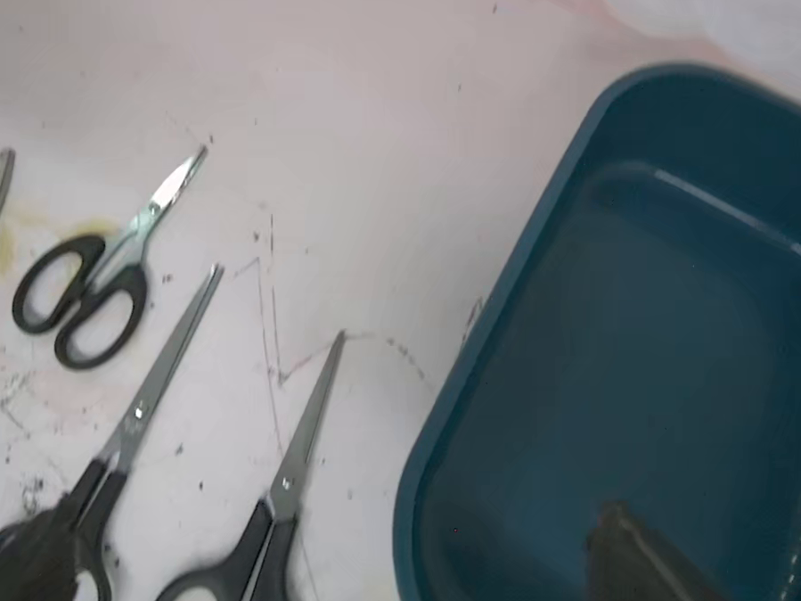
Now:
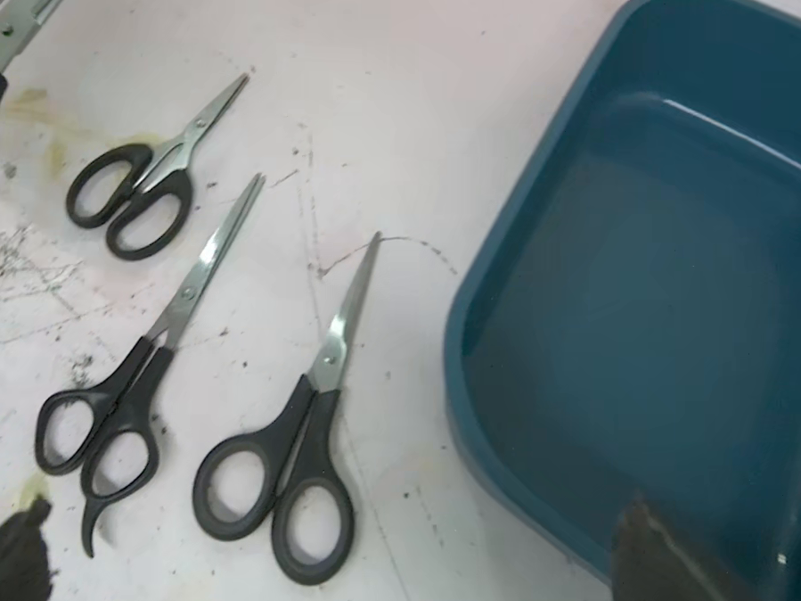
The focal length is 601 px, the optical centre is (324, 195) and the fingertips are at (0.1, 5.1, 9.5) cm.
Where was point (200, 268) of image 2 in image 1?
[154, 380]
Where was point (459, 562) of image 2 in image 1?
out of view
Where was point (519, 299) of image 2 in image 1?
[483, 405]
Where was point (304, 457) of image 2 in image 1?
[260, 592]
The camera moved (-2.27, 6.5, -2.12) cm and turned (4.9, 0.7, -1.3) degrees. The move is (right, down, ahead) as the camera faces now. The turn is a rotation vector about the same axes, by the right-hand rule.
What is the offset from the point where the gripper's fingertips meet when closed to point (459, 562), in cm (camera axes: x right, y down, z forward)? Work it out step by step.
Match in image 1: out of view, so can't triangulate
Depth: about 22.8 cm
Right of the camera: about 5.1 cm
Down from the camera: about 13.0 cm
Offset = (right, down, depth) - fingertips = (5.1, 13.0, 22.8) - (0.1, 5.1, 9.5) = (5.0, 7.9, 13.3) cm
If I closed now, would that point be between the fingertips? no
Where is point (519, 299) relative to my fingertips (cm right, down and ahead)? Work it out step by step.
Match in image 1: (483, 405)
Lens distortion: small
Without the rotation = (483, 405) rotated by (-4.9, -0.7, 1.3) degrees = (475, 467)
Parallax in y = 467 - 299 = 168 px
Pixels from centre = 467 - 195 = 272 px
Depth = (focal length * move down - pixels from centre * move ahead) / parallax = (601 * 6.5 - 272 * (-2.12)) / 168 = (3906.5 - (-576.64)) / 168 = 4483.14 / 168 = 26.7 cm
Right of the camera: about 8.6 cm
Down from the camera: about 4.3 cm
Offset = (right, down, depth) - fingertips = (8.6, 4.3, 26.7) - (0.1, 5.1, 9.5) = (8.5, -0.8, 17.2) cm
If I closed now, would that point be between the fingertips? no
